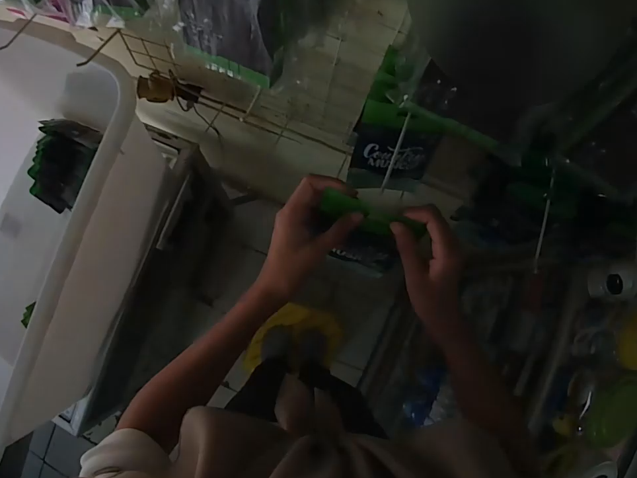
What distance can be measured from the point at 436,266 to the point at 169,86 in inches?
27.61

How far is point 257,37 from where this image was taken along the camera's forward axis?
0.27 meters

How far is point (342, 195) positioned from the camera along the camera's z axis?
349mm

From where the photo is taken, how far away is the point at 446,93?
30.2 cm

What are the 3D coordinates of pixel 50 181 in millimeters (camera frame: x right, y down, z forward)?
(-594, -109, 755)

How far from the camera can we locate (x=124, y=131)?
471 millimetres

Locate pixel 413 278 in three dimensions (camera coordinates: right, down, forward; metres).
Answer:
(0.086, 0.037, 0.362)

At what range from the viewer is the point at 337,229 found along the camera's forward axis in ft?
1.18

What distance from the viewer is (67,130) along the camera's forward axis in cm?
77.9

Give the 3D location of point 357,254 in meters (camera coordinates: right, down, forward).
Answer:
(0.042, 0.017, 0.433)

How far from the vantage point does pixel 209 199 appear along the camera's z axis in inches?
46.42

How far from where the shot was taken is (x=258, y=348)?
1280 mm

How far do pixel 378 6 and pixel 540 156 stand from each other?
24.2cm

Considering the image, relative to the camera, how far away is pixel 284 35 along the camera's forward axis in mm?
265
